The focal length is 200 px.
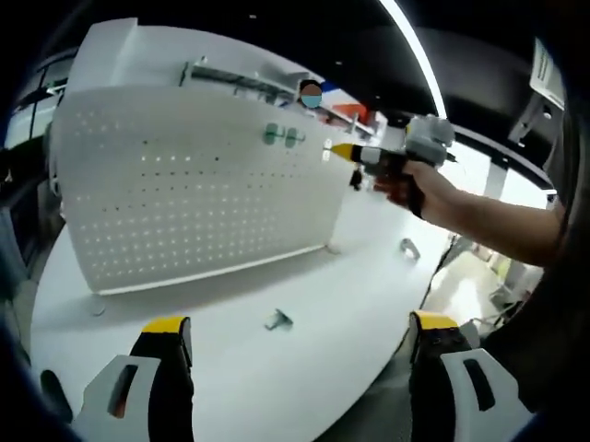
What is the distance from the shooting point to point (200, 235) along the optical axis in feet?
1.15

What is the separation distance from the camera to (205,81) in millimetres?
1848

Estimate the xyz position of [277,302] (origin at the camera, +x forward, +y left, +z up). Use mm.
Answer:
(388, 41, -162)

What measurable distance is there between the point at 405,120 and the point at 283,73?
142.28 inches

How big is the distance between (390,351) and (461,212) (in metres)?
0.30

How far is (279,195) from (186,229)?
21.7 centimetres

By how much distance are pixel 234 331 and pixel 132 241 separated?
0.24m

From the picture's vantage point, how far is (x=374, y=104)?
150.09 inches

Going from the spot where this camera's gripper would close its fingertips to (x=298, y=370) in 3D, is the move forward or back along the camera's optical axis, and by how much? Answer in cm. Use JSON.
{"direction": "forward", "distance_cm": 12.8}

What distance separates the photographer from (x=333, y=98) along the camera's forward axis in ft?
11.45

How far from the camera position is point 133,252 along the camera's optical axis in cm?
26.2

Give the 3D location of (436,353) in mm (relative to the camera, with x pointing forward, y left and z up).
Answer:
(55, -60, -56)

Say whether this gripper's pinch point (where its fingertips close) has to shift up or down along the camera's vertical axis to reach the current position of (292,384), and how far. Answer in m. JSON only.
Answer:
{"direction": "down", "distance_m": 0.192}

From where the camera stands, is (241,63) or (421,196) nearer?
(421,196)

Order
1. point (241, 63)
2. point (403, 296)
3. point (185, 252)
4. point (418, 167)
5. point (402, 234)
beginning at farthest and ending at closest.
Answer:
point (241, 63) > point (402, 234) > point (403, 296) > point (185, 252) > point (418, 167)

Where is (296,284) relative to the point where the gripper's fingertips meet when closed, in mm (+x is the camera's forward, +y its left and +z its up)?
(335, 0, -92)

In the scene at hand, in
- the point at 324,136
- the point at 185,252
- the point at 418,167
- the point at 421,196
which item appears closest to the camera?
the point at 418,167

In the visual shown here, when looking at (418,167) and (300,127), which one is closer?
(418,167)

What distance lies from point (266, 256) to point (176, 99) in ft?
1.36

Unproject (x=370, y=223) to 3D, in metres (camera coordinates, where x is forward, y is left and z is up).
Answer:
(1.042, -0.404, 0.011)

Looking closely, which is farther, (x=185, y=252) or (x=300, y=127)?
(x=300, y=127)

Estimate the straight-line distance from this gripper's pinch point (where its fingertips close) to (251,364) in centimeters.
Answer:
21.8

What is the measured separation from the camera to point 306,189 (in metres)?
0.49

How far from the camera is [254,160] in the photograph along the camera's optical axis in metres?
0.36

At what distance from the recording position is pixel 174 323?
3.14 inches

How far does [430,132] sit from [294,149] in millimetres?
283

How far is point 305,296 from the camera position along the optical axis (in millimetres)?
423
